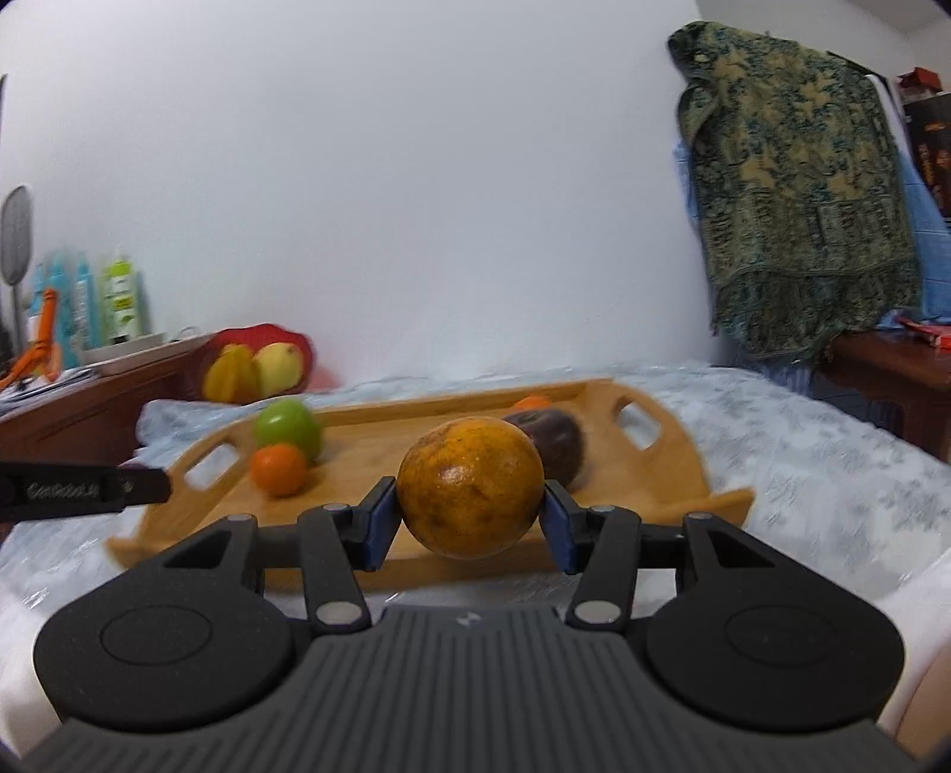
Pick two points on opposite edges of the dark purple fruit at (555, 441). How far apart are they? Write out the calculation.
Actual size ≈ 4.6 cm
Opposite edges: (532, 409), (577, 472)
Apparent size = √((577 - 532)² + (472 - 409)²) = 77 px
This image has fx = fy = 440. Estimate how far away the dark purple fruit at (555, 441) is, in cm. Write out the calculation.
Depth = focal length · actual size / apparent size = 440 · 4.6 / 77 = 26.3 cm
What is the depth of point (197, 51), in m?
0.622
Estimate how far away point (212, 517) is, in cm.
26.0
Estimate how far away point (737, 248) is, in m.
0.598
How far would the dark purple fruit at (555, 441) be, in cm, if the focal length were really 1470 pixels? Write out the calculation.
Depth = focal length · actual size / apparent size = 1470 · 4.6 / 77 = 87.8 cm
